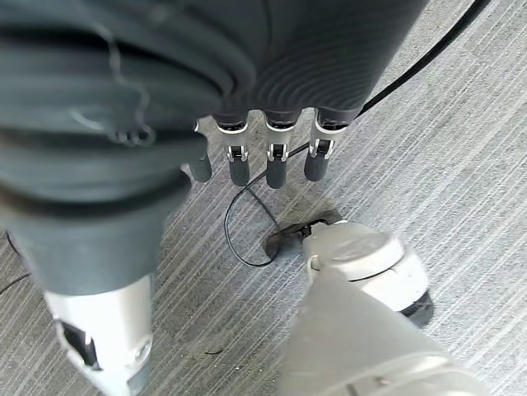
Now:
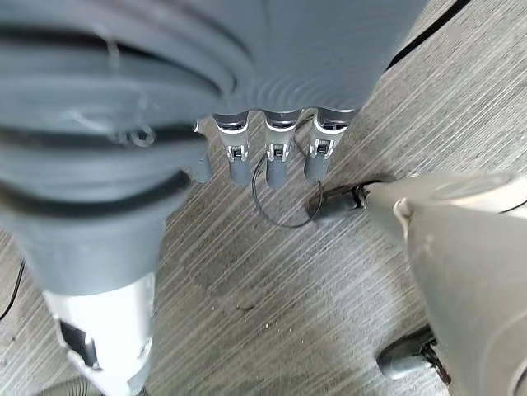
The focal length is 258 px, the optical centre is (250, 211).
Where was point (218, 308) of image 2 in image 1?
[187, 354]
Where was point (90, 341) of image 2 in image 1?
on the gripper
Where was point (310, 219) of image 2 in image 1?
[268, 257]
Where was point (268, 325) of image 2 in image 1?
[238, 367]
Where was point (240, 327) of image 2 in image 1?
[211, 372]
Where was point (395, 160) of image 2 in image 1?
[338, 198]
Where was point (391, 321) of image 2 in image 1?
hidden
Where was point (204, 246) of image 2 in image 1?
[169, 292]
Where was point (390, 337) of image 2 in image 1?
hidden
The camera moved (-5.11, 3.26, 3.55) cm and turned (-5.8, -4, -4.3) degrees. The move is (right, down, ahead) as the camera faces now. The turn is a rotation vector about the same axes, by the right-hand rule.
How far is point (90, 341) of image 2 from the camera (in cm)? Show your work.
Match in image 1: it moves with the camera, so can't triangulate
Depth by eye ≈ 6.5 cm
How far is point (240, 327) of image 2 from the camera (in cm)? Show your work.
Match in image 1: (211, 372)
Lens distortion: small
Corrected for the turn = (211, 372) rotated by (5.8, 4, 4.3) degrees = (221, 334)
Parallax in x = 221 − 240 = -19 px
Pixels from centre = 221 − 250 = -29 px
Depth = (focal length × move right − pixels from centre × move ahead) ÷ parallax = (258 × (-5.11) − (-29) × 3.55) ÷ (-19) = (-1318.38 − (-102.95)) ÷ (-19) = -1215.43 ÷ (-19) = 64.0 cm
